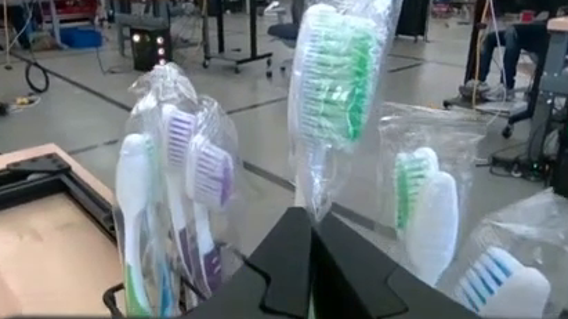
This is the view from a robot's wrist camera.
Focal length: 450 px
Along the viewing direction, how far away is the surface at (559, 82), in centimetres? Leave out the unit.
248.4
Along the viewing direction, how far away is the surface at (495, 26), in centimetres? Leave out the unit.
319.1
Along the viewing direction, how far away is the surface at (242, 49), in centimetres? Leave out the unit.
520.1
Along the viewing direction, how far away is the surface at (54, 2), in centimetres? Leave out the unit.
556.2
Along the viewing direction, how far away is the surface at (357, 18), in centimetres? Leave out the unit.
10.5
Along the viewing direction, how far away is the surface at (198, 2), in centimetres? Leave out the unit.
511.9
